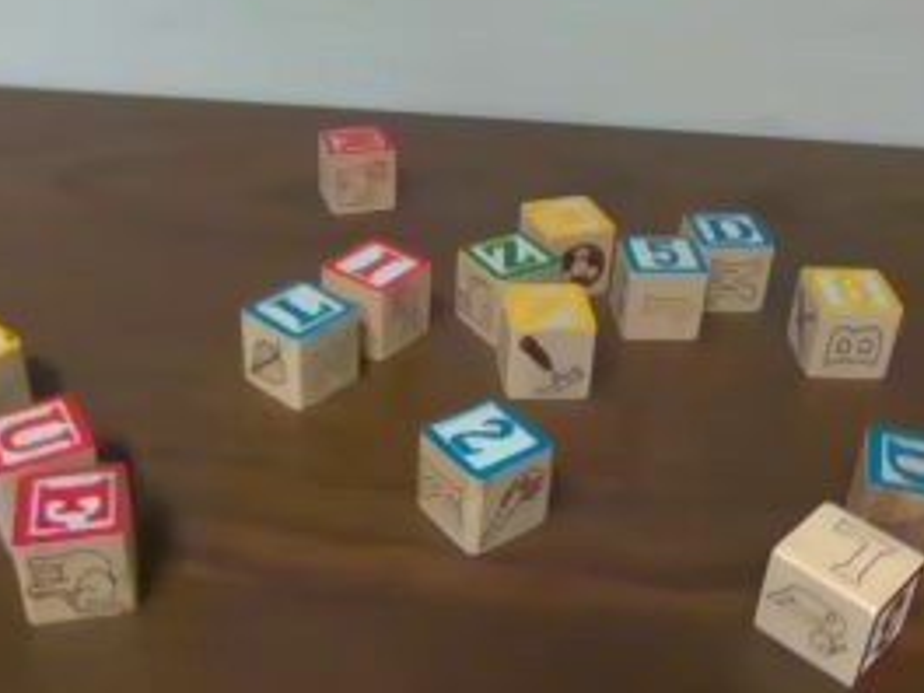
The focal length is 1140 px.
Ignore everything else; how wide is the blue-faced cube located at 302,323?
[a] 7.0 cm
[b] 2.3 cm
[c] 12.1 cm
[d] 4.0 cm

[d]

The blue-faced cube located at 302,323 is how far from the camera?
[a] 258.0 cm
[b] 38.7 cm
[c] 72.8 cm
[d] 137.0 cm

[b]

